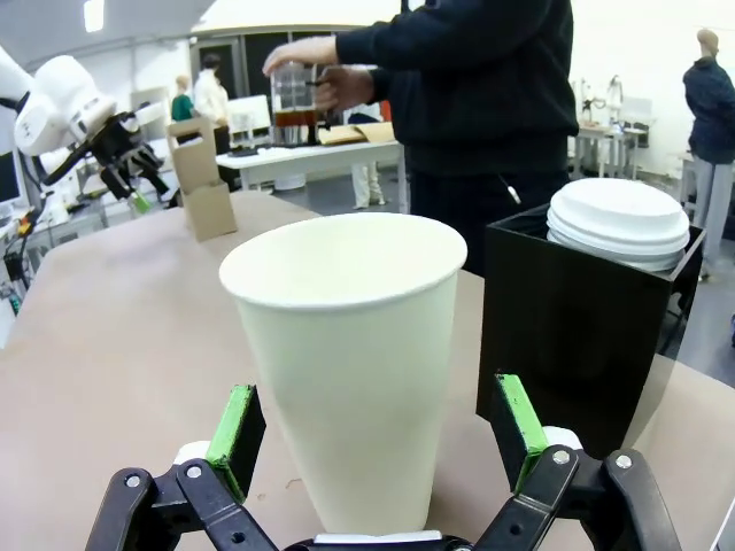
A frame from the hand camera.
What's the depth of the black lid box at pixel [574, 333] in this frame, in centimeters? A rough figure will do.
~20 cm
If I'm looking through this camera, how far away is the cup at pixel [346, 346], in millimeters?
~120 mm
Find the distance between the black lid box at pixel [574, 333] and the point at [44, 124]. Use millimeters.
~773 mm
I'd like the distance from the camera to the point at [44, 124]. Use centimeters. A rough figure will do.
~51 cm
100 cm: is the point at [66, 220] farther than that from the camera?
yes
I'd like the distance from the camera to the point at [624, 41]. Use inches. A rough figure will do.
~166 in
